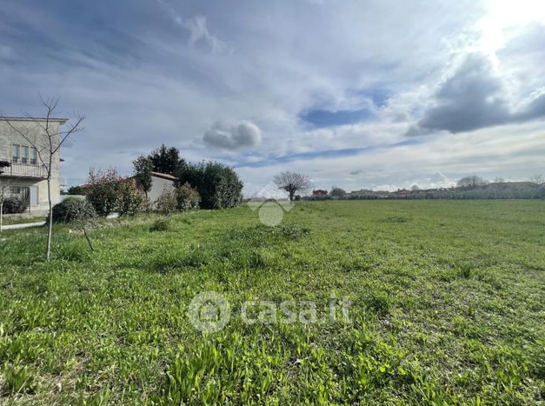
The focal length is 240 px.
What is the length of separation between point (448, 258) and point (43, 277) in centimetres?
813

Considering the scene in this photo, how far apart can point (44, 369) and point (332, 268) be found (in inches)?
170

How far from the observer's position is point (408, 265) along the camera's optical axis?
204 inches

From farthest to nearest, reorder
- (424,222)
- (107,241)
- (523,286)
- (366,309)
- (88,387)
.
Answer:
1. (424,222)
2. (107,241)
3. (523,286)
4. (366,309)
5. (88,387)

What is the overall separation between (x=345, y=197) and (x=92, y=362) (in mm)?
64611

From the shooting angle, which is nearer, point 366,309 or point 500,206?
point 366,309

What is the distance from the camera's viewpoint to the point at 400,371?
204 cm

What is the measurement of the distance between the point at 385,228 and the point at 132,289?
10.2m

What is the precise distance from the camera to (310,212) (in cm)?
2096

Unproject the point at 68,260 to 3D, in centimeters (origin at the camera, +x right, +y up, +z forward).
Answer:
(-418, -118, 486)

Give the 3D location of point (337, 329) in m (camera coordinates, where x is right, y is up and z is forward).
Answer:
(0.75, -1.45, 2.75)

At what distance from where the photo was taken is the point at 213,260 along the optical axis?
16.9 feet

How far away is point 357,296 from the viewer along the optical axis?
3643mm

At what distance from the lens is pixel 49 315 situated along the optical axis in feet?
8.74

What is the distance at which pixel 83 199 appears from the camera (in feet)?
37.2

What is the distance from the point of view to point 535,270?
502 cm

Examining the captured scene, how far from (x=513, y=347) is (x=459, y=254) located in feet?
14.8

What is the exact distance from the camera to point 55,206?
993 centimetres

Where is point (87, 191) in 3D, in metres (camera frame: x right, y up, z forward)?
(-8.95, 0.53, 11.51)

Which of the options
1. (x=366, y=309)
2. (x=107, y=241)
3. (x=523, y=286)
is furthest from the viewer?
(x=107, y=241)

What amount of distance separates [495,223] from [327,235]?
1034 cm

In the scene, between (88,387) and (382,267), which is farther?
(382,267)

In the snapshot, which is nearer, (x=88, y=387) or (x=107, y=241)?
(x=88, y=387)
